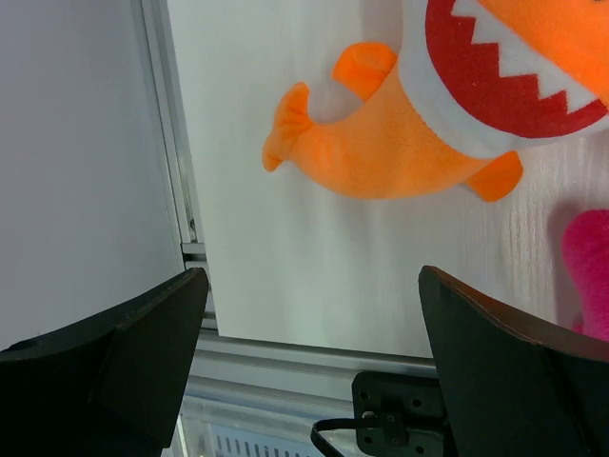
Distance (the spot at 520,407, the spot at 39,351) (cm):
9.5
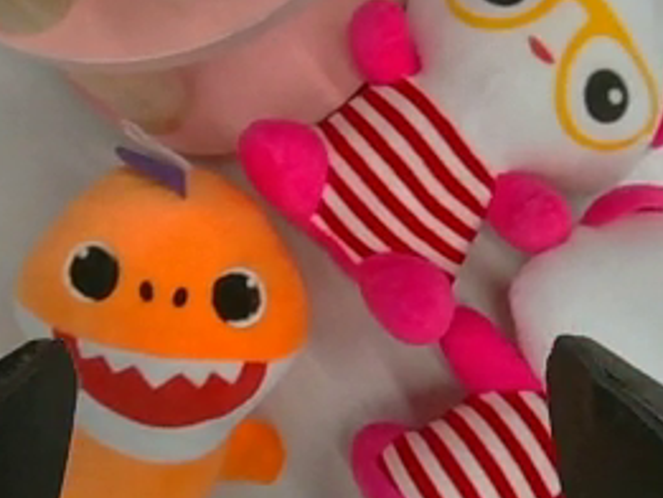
Distance (the spot at 643,166, the spot at 565,199) (cm):
7.4
